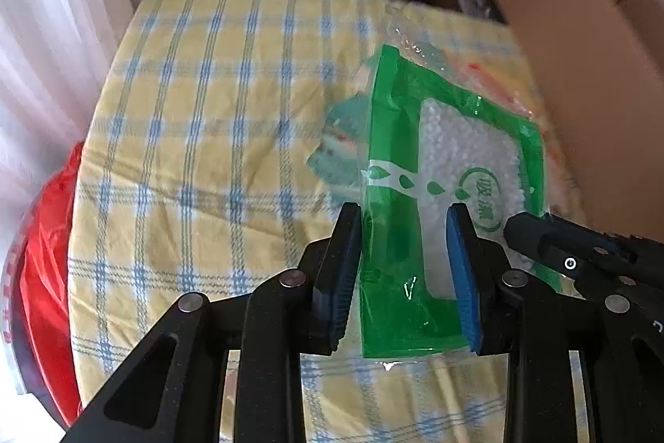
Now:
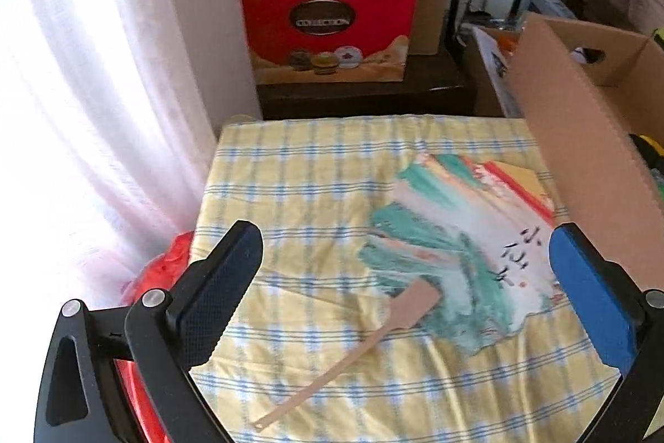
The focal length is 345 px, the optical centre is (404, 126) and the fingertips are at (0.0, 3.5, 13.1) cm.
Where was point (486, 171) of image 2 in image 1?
[469, 73]
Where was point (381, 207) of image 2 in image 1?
[341, 100]
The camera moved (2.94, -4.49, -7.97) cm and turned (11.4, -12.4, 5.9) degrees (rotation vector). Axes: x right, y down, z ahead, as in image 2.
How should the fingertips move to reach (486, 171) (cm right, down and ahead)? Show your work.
Same point in image 1: (469, 73)
Lens distortion: small
With the camera's turn undone = (469, 73) rotated by (-11.4, 12.4, -5.9) degrees = (547, 130)
Shift in x = 547 - 486 = 61 px
Pixels from centre = 547 - 404 = 143 px
Depth = (focal length * move right - pixels from centre * move ahead) / shift = (345 * 2.94 - 143 * (-7.97)) / 61 = (1014.3 - (-1139.71)) / 61 = 2154.01 / 61 = 35.3 cm
Right of the camera ≈ 8.5 cm
Down from the camera ≈ 4.7 cm
Offset = (right, down, depth) - fingertips = (8.5, 4.7, 35.3) - (0.0, 3.5, 13.1) = (8.5, 1.2, 22.2) cm
Would the fingertips close on that exact spot? no
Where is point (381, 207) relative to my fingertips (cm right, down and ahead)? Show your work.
Same point in image 1: (341, 100)
Lens distortion: small
With the camera's turn undone = (341, 100) rotated by (-11.4, 12.4, -5.9) degrees = (418, 172)
Shift in x = 418 - 381 = 37 px
Pixels from centre = 418 - 404 = 14 px
Depth = (focal length * move right - pixels from centre * move ahead) / shift = (345 * 2.94 - 14 * (-7.97)) / 37 = (1014.3 - (-111.58)) / 37 = 1125.88 / 37 = 30.4 cm
Right of the camera = (x - centre x) * depth / focal length = (381 - 404) * 30.4 / 345 = -2.0 cm
Down from the camera = (y - centre y) * depth / focal length = (207 - 126) * 30.4 / 345 = 7.1 cm
Offset = (right, down, depth) - fingertips = (-2.0, 7.1, 30.4) - (0.0, 3.5, 13.1) = (-2.0, 3.6, 17.3) cm
Would the fingertips close on that exact spot? no
